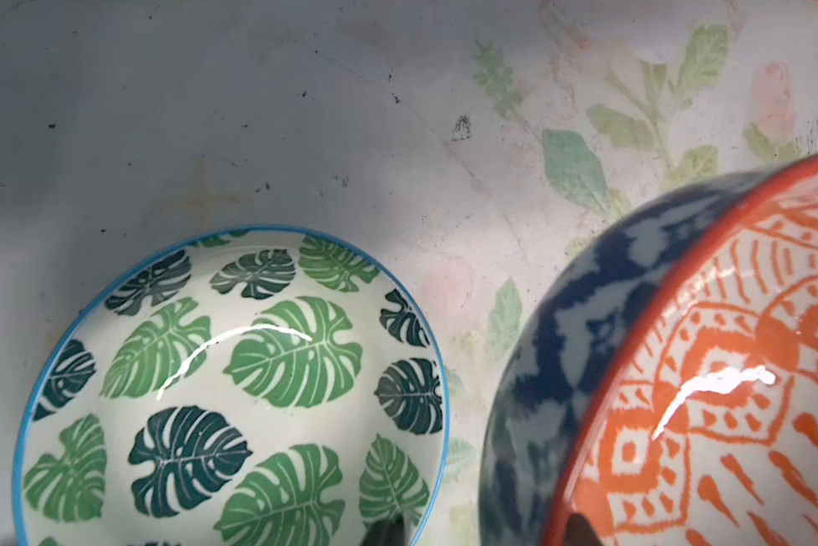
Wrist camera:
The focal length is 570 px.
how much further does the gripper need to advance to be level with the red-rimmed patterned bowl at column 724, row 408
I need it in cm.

around 4.6 cm

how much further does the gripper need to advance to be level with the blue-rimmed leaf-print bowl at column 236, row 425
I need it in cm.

around 9.0 cm

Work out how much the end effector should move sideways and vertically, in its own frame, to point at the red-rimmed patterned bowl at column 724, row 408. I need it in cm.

6.3 cm right; 2.3 cm down

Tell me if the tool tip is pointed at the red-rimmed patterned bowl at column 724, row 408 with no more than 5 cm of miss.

nope

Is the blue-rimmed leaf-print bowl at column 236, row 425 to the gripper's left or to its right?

left

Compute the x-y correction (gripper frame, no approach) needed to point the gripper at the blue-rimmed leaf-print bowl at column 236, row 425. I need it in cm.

9.0 cm left; 7.6 cm down

